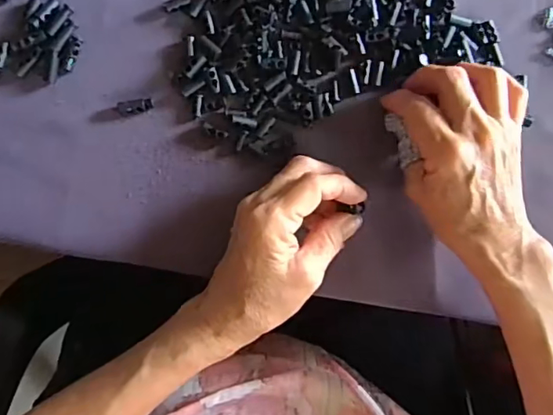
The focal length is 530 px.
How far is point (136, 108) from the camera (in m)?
0.37
